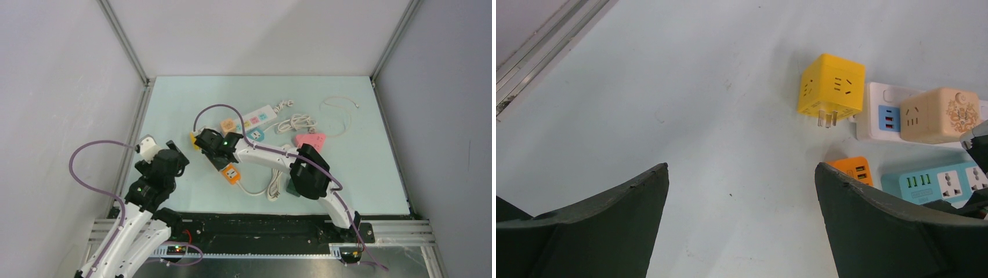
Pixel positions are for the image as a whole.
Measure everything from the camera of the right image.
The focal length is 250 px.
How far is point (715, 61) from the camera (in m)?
0.319
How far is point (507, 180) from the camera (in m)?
0.252
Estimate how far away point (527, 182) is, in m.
0.255
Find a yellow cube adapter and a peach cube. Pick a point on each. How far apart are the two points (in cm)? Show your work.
Yellow cube adapter: at (832, 87), depth ≈ 28.1 cm
Peach cube: at (940, 116), depth ≈ 27.2 cm
Gap across the image ≈ 12.1 cm
Depth gap = 28.1 - 27.2 = 0.9 cm
Distance = sqrt(gap across the image^2 + depth gap^2) = sqrt(12.1^2 + 0.9^2) = 12.1 cm
